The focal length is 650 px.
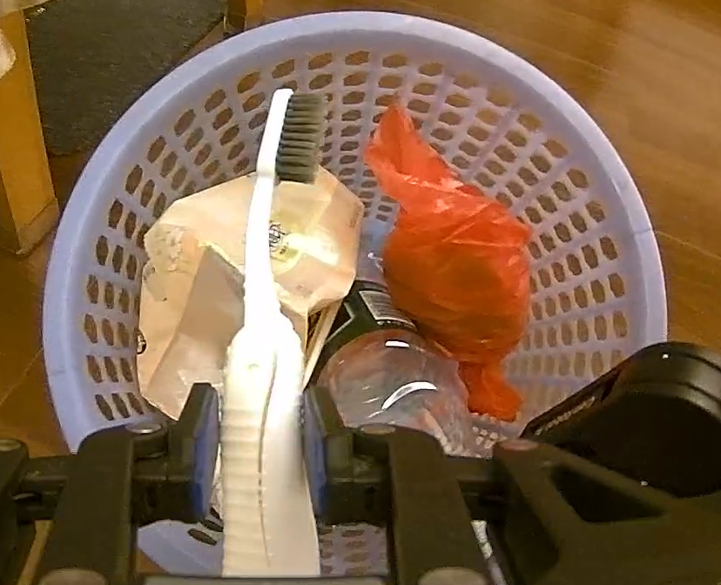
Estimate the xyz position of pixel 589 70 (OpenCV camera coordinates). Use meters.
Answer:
(0.308, -0.282, 0.785)

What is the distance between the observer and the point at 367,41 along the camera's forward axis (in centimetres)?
24.2

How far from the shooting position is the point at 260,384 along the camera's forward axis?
156 mm

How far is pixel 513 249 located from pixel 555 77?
0.58 metres

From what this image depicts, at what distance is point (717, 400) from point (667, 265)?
0.49m

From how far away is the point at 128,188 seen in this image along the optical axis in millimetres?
251

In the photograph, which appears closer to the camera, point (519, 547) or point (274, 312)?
point (519, 547)

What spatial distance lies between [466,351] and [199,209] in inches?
5.28

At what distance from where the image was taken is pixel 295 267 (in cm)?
24.9

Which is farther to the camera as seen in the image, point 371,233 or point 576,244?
point 371,233

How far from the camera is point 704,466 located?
0.15 metres

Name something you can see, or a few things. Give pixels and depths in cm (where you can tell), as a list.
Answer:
- white toothbrush [260, 299]: 16.9 cm
- dark mat [123, 12]: 68.6 cm
- lavender basket [622, 211]: 23.9 cm
- tan paper bag [193, 291]: 24.8 cm
- crumpled red plastic bag [455, 265]: 27.2 cm
- clear bottle [385, 378]

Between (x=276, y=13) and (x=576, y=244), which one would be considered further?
(x=276, y=13)

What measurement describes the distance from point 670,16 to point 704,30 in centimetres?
7.0

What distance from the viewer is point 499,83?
0.24m

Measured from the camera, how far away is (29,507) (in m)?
0.08

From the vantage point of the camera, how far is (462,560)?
69 mm

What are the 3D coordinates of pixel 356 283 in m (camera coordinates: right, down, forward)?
(-0.002, -0.004, 0.308)
